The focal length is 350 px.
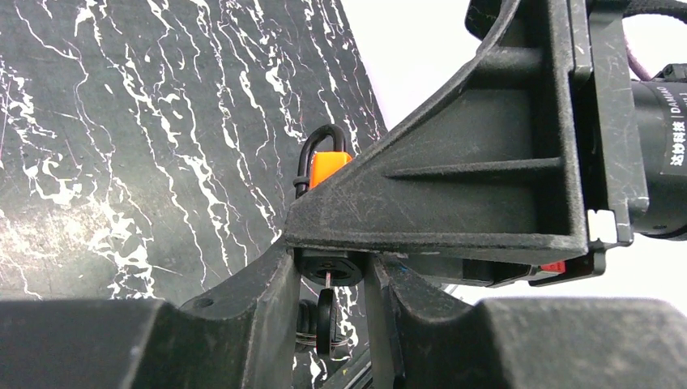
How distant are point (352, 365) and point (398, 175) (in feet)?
1.498

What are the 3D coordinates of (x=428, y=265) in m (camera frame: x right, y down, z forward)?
(0.039, 0.029, 0.149)

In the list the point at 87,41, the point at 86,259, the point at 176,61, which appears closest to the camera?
the point at 86,259

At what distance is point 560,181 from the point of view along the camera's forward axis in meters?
0.089

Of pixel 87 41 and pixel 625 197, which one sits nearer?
pixel 625 197

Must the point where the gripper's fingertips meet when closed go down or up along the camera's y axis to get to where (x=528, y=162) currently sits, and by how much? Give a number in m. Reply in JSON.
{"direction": "up", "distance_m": 0.027}

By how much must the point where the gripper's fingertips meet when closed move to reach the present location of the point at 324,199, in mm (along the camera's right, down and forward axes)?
(-2, -17, -39)

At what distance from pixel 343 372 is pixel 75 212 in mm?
374

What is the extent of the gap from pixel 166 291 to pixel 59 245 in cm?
10.0

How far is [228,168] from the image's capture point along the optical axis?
0.427 metres

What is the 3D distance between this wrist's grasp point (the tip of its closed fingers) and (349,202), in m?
0.044

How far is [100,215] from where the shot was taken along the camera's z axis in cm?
32.4

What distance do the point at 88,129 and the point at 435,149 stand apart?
0.352m

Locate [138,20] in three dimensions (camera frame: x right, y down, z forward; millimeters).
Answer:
(-223, -199, 388)

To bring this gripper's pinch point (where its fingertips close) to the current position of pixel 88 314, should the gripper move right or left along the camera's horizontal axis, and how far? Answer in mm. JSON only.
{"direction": "left", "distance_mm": 21}

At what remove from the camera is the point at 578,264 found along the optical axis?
10.8 centimetres

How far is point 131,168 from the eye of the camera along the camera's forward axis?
35.1cm

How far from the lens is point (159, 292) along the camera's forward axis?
34.4cm

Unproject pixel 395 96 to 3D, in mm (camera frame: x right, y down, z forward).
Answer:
(115, -199, 686)

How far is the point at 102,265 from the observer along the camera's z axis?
1.036 ft

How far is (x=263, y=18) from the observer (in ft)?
1.716

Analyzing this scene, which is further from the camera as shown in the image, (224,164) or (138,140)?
(224,164)

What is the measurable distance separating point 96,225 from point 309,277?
0.919 feet

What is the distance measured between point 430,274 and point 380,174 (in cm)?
6.2

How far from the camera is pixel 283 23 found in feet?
1.807

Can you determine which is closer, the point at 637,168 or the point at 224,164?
the point at 637,168

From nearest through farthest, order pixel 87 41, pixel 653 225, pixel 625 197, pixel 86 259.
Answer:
pixel 625 197 → pixel 653 225 → pixel 86 259 → pixel 87 41
